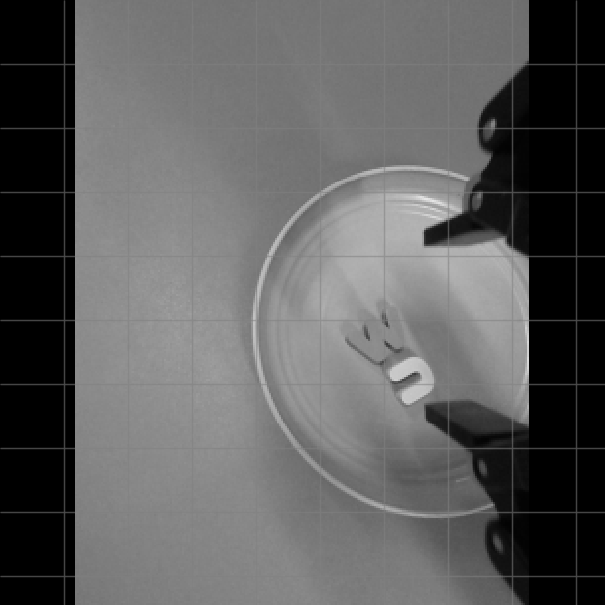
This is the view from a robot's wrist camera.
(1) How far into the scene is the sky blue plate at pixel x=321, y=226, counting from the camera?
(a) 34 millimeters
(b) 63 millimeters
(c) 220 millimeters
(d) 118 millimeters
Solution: c
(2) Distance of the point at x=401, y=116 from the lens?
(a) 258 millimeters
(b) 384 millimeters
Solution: a
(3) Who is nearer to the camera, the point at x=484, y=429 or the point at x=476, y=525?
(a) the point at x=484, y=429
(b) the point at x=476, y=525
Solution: a
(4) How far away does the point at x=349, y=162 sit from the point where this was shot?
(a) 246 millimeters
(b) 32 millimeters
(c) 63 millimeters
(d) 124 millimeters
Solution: a
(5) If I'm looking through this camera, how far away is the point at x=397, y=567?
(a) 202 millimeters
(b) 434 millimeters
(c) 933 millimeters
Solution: a
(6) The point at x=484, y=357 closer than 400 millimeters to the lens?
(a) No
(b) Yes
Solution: b
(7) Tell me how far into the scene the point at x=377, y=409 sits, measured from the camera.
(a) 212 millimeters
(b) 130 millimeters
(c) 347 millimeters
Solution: a
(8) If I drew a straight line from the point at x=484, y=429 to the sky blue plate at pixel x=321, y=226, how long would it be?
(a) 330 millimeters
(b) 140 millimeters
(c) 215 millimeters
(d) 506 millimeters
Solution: b
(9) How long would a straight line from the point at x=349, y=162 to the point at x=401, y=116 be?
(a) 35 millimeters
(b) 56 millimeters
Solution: b
